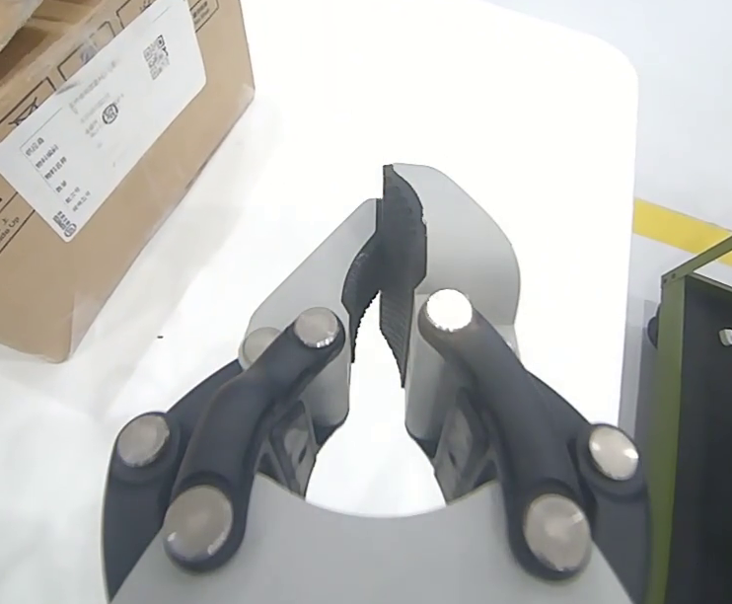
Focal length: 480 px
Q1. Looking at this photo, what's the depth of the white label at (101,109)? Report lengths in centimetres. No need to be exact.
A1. 22

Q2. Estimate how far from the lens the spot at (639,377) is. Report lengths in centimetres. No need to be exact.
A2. 96

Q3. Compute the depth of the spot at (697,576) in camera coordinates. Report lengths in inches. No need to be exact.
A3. 29

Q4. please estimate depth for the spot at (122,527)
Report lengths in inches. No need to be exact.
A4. 3

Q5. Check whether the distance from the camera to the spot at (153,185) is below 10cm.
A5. no

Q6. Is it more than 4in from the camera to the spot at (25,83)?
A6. yes

